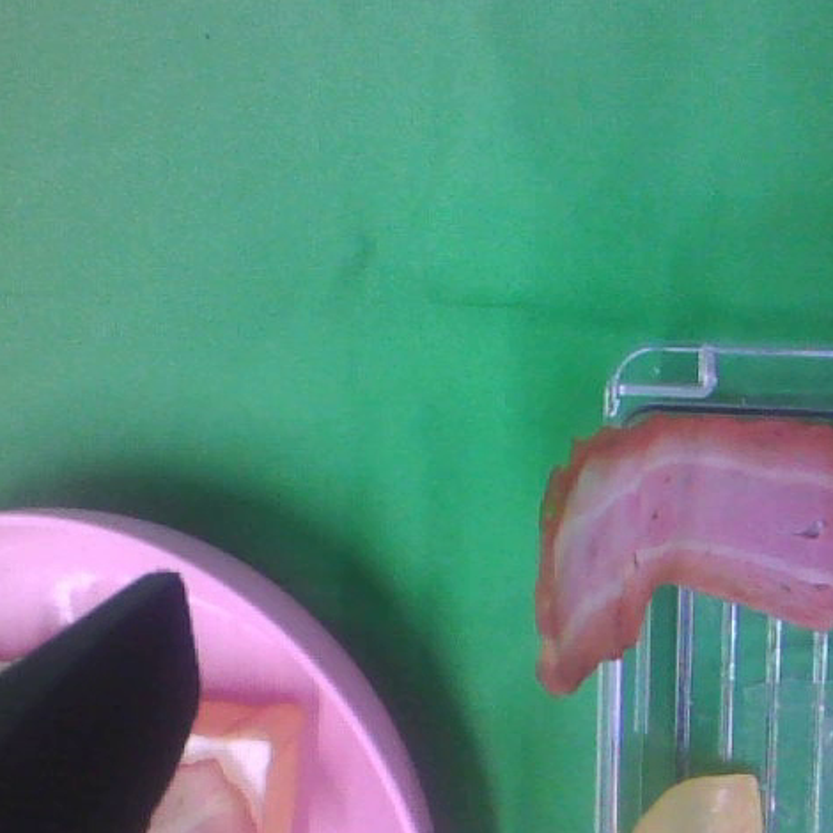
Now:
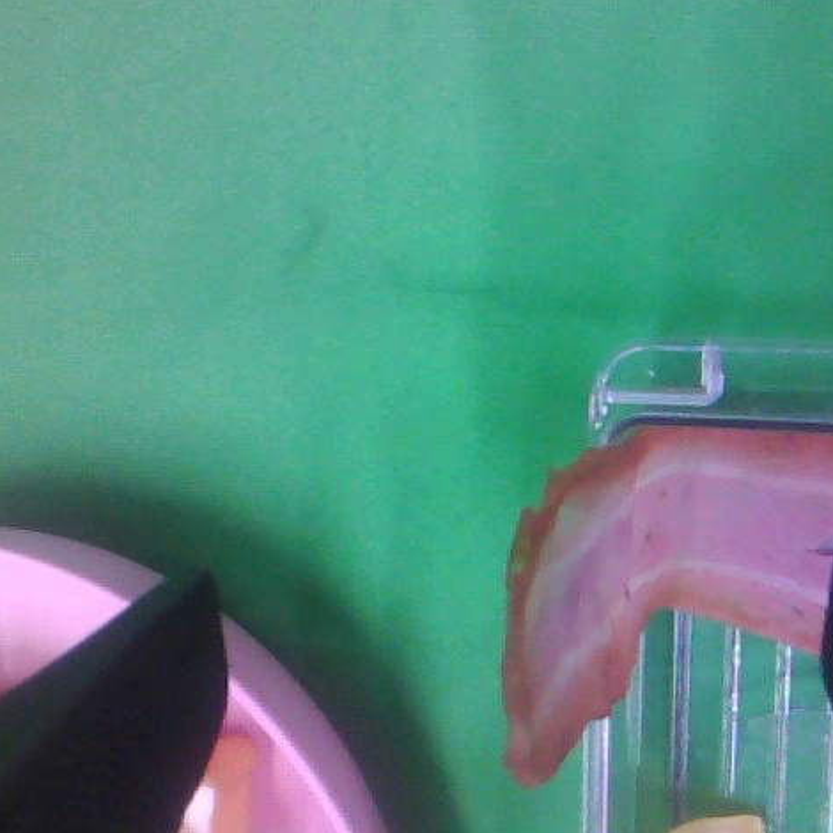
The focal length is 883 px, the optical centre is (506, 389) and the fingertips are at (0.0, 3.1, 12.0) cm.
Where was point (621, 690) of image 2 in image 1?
[631, 640]
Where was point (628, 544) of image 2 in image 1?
[637, 518]
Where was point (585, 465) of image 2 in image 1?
[602, 439]
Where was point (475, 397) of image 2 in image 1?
[506, 398]
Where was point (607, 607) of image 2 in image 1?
[619, 567]
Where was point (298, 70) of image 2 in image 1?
[353, 113]
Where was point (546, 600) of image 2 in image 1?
[571, 545]
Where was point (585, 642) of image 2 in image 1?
[601, 591]
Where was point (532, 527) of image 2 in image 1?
[560, 482]
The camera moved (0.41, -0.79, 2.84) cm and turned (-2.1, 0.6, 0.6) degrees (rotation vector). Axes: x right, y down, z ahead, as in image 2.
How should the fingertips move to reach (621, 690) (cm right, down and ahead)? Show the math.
Same point in image 1: (631, 640)
Lens distortion: small
Corrected for the turn = (631, 640) rotated by (2.1, -0.6, -0.6) degrees = (623, 604)
Parallax in y = 604 - 690 = -86 px
Pixels from centre = 604 - 389 = 215 px
Depth = (focal length · move down - pixels from centre · move ahead) / parallax = (883 · (-0.79) - 215 · 2.84) / (-86) = (-697.57 - 610.6) / (-86) = -1308.17 / (-86) = 15.2 cm
Right of the camera = (x - centre x) · depth / focal length = (621 - 506) · 15.2 / 883 = 2.0 cm
Down from the camera = (y - centre y) · depth / focal length = (690 - 389) · 15.2 / 883 = 5.2 cm
From the fingertips = (right, down, depth) - fingertips = (2.0, 5.2, 15.2) - (0.0, 3.1, 12.0) = (2.0, 2.1, 3.2) cm
Between the fingers? no
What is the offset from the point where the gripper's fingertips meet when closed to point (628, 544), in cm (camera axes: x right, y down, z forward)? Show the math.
Same point in image 1: (637, 518)
Lens distortion: small
Corrected for the turn = (637, 518) rotated by (2.1, -0.6, -0.6) degrees = (628, 484)
Parallax in y = 484 - 544 = -60 px
Pixels from centre = 484 - 389 = 95 px
Depth = (focal length · move down - pixels from centre · move ahead) / parallax = (883 · (-0.79) - 95 · 2.84) / (-60) = (-697.57 - 269.8) / (-60) = -967.37 / (-60) = 16.1 cm
Right of the camera = (x - centre x) · depth / focal length = (628 - 506) · 16.1 / 883 = 2.2 cm
Down from the camera = (y - centre y) · depth / focal length = (544 - 389) · 16.1 / 883 = 2.8 cm
From the fingertips = (right, down, depth) - fingertips = (2.2, 2.8, 16.1) - (0.0, 3.1, 12.0) = (2.2, -0.3, 4.1) cm
Between the fingers? no
